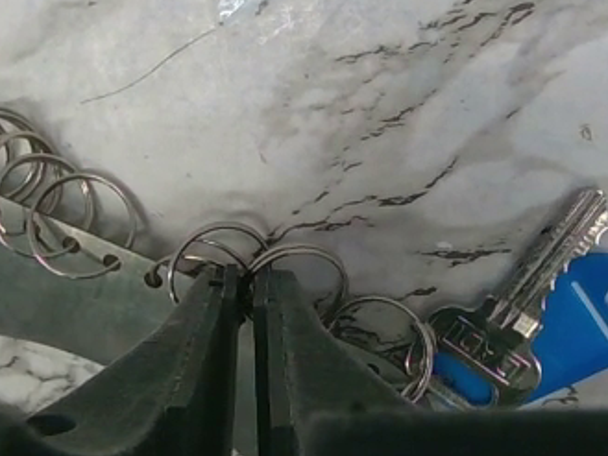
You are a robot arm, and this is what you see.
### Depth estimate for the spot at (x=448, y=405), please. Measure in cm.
15.3 cm

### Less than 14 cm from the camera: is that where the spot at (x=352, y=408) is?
yes

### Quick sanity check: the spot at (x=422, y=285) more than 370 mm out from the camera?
no

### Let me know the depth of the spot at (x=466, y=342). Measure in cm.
14.9 cm

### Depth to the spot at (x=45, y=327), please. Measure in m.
0.176 m

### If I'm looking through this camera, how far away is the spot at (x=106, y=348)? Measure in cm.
17.3 cm

